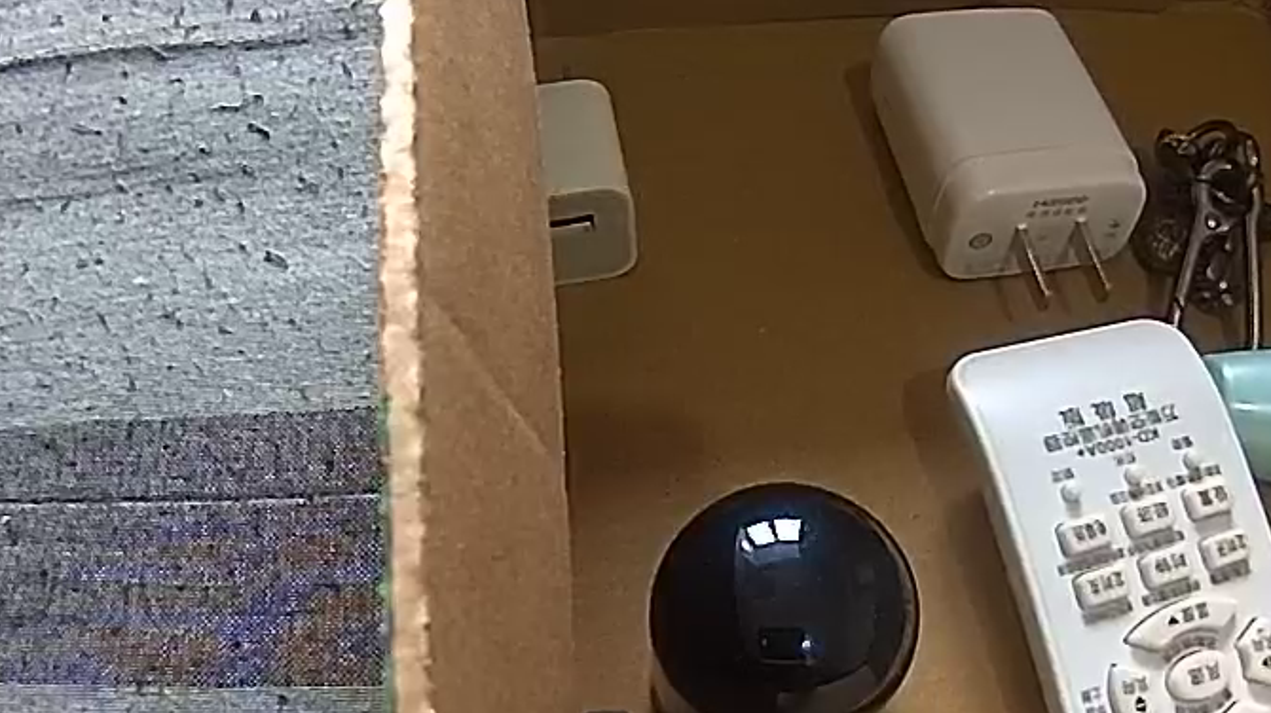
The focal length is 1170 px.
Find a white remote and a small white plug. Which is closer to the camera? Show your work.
White remote: at (1169, 693), depth ≈ 15.3 cm
Small white plug: at (583, 179), depth ≈ 20.2 cm
Depths: 15.3 < 20.2
Closer: white remote
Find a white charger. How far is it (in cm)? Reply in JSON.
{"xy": [1004, 143], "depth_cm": 19.5}
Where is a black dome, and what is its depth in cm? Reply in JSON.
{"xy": [778, 630], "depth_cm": 14.8}
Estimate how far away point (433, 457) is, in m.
0.086
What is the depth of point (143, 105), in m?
0.260
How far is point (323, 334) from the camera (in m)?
0.223
